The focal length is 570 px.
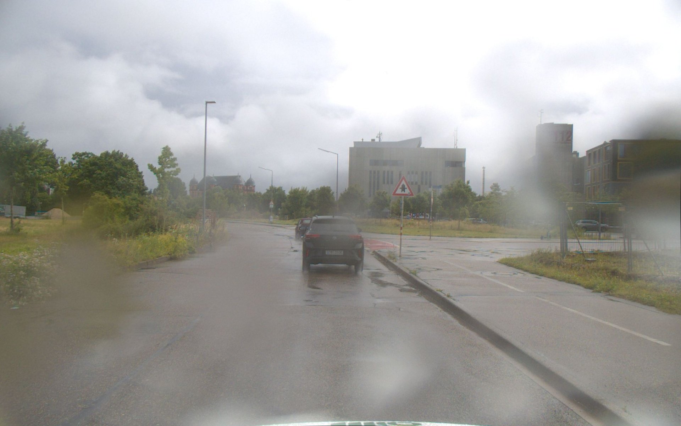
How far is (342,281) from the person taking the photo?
15.5m

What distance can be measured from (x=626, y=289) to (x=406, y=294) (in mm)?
4349

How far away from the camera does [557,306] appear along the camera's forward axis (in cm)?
955

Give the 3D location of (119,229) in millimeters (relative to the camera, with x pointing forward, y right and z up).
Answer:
(26309, -10399, -853)

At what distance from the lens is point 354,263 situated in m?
15.6

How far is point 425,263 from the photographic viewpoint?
1816 centimetres

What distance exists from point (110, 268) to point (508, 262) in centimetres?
1165

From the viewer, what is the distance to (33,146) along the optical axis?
2815 centimetres

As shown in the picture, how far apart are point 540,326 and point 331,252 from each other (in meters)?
8.34

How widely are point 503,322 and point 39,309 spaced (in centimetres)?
784

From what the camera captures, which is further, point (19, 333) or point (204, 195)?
point (204, 195)

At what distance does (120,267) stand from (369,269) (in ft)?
22.3

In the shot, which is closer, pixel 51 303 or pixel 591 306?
pixel 591 306

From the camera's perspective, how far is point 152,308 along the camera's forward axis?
9645 millimetres

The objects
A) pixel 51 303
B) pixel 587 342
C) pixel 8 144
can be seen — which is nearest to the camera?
pixel 587 342

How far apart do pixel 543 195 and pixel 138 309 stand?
62696 mm

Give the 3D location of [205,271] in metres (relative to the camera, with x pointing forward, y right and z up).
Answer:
(15.68, -3.85, -1.62)

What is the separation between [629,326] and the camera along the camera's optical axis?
25.8 ft

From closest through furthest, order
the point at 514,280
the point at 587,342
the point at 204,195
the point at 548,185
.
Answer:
the point at 587,342
the point at 514,280
the point at 204,195
the point at 548,185

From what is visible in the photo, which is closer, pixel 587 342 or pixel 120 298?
pixel 587 342

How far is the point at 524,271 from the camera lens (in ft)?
52.4

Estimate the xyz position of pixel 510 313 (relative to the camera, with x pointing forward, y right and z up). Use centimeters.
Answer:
(876, 252, -152)

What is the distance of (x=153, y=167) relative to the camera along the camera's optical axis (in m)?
36.4
